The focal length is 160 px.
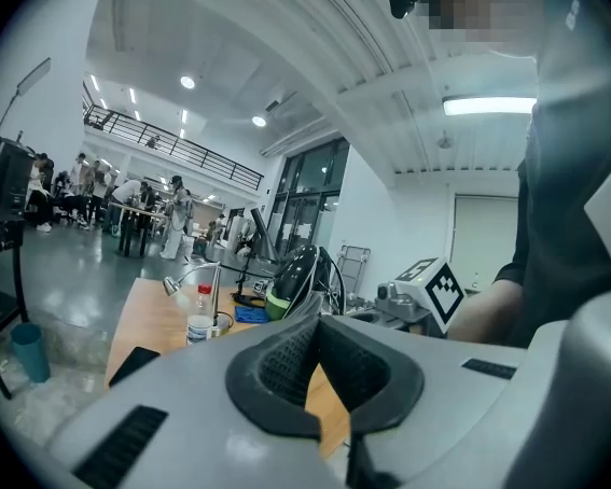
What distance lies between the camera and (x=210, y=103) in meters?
3.61

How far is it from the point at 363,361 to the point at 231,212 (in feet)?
20.47

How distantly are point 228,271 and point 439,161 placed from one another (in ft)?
14.75

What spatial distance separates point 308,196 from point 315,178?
59.1cm

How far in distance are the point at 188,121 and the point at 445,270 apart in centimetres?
654.4

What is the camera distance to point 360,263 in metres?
2.99

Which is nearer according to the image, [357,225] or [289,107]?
[357,225]

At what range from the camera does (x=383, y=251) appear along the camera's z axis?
2.75 metres

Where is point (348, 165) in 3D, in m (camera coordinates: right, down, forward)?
(1.023, -1.913, 3.575)

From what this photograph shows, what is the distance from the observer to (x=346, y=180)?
11.635ft

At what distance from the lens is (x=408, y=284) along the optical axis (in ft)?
0.53

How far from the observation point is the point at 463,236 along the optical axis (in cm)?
194.0

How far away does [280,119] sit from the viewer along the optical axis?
4.12m

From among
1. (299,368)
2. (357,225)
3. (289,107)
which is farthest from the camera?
(289,107)

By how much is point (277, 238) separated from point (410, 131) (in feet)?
15.32

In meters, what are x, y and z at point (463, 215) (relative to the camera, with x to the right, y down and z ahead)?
(2.597, -0.452, 1.966)

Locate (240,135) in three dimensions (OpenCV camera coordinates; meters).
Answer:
(-2.341, -3.835, 4.909)

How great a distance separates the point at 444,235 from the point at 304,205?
372.2 centimetres

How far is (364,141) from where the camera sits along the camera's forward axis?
1.87 metres

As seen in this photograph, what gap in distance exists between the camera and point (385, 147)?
206.5 centimetres

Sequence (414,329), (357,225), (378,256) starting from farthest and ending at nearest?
1. (357,225)
2. (378,256)
3. (414,329)

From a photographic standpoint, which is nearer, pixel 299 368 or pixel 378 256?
pixel 299 368
